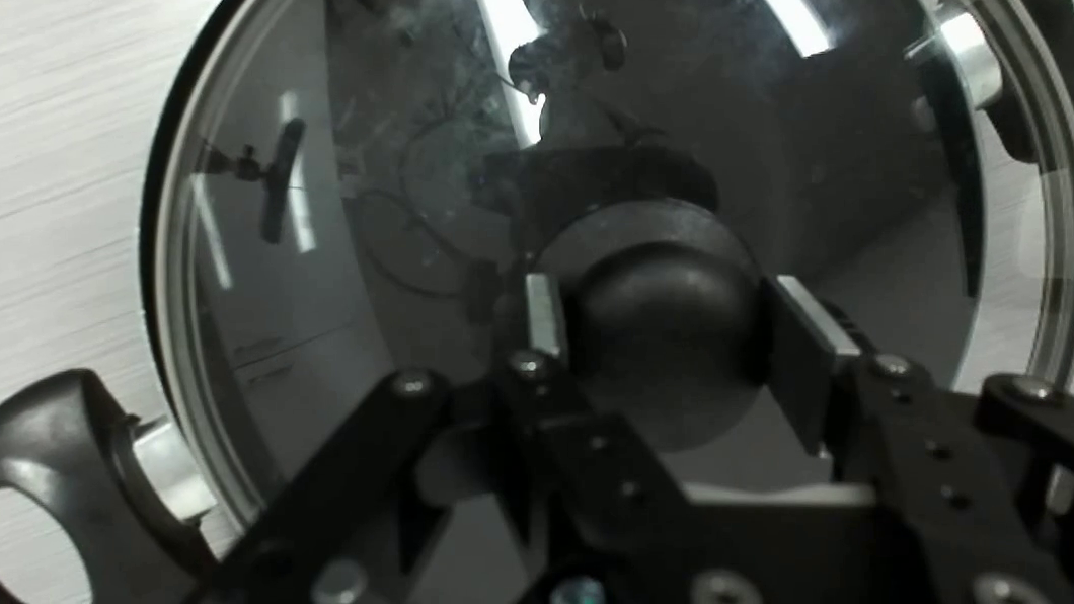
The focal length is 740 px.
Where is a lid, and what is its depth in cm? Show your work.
Location: (535, 73)
Edge pixels: (152, 226), (1053, 68)
Size in the image = √((1053 - 152)² + (226 - 68)²) = 915 px
Real size ≈ 25.1 cm
Depth = focal length · real size / size in the image = 740 · 25.1 / 915 = 20.3 cm
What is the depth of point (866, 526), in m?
0.09
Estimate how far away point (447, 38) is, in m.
0.20
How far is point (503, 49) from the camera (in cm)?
20.0
